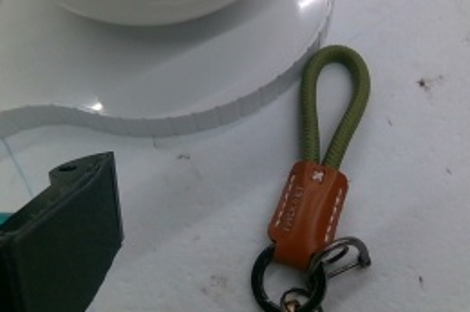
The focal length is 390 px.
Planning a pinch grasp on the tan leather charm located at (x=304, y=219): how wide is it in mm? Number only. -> 22
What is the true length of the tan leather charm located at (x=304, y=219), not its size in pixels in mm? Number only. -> 39
